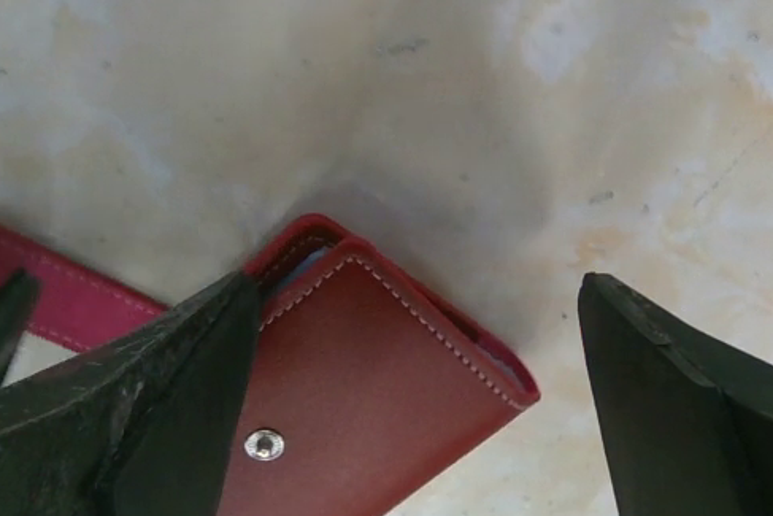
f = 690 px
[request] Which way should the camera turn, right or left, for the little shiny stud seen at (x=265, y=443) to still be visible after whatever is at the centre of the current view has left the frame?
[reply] left
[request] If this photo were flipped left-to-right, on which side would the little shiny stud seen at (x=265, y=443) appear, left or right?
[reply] right
